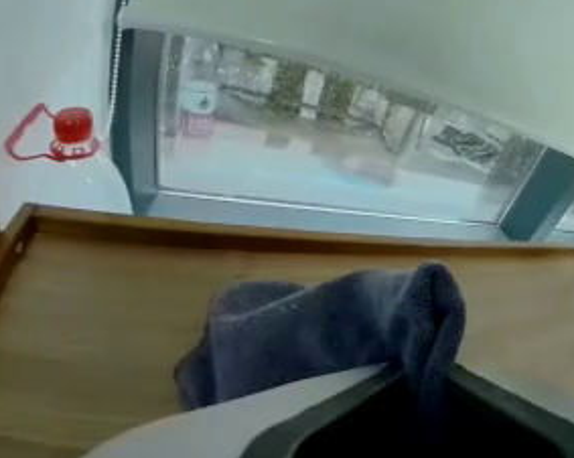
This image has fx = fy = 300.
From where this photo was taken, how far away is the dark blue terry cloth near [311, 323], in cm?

About 12.1 cm.

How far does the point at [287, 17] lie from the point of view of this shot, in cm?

About 30.3 cm.

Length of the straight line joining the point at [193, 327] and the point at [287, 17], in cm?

About 30.9 cm.

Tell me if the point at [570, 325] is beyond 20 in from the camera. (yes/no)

No.

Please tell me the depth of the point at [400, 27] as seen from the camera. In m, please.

About 0.301 m.

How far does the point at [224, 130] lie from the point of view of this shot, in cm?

About 85.2 cm.

